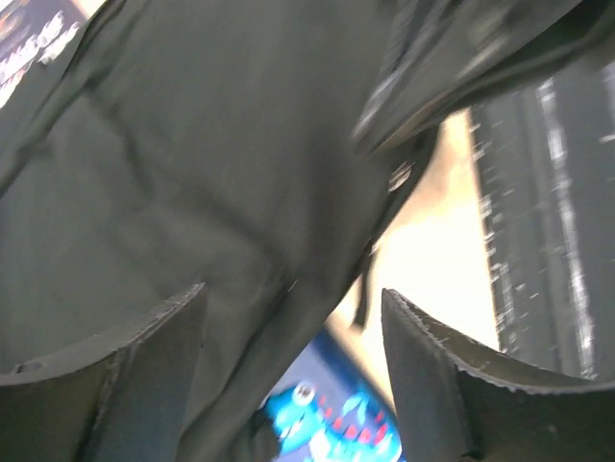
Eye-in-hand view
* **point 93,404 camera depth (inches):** 2.8
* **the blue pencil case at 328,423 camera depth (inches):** 10.3
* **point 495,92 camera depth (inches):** 5.5
